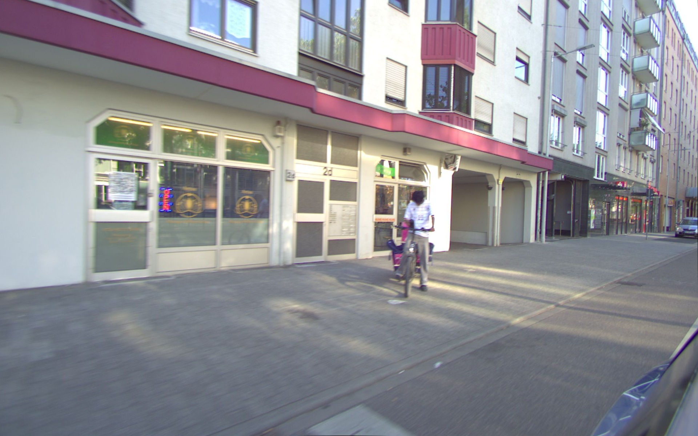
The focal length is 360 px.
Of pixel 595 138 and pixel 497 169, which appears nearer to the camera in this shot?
pixel 497 169

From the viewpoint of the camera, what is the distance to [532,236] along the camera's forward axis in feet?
57.1

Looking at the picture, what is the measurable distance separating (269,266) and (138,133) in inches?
142

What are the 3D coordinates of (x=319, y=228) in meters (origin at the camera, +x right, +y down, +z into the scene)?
(-0.68, 0.39, 9.73)

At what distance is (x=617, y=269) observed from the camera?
9689mm

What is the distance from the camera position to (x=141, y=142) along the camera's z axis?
261 inches

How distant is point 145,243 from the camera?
22.1 feet

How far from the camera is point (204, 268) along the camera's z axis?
7440mm

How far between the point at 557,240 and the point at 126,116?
60.7ft

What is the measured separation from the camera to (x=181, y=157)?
7.06 m

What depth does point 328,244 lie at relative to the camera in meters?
9.46

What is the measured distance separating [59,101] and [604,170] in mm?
28936

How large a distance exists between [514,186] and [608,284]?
29.6 feet

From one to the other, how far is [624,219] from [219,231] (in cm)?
3218

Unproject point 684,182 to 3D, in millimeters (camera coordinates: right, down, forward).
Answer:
(42325, -3737, 44905)

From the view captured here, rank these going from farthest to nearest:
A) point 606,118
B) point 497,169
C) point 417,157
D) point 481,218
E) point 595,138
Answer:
point 606,118 > point 595,138 > point 481,218 > point 497,169 > point 417,157

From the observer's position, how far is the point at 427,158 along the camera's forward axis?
39.2 ft

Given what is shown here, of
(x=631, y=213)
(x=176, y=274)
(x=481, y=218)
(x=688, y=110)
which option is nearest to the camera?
(x=176, y=274)

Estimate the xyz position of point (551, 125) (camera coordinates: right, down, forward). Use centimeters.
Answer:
(1049, -430, 1826)

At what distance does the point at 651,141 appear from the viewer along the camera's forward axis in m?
28.1

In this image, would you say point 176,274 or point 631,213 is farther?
point 631,213

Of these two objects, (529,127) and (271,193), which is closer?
(271,193)

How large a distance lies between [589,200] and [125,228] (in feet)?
83.7
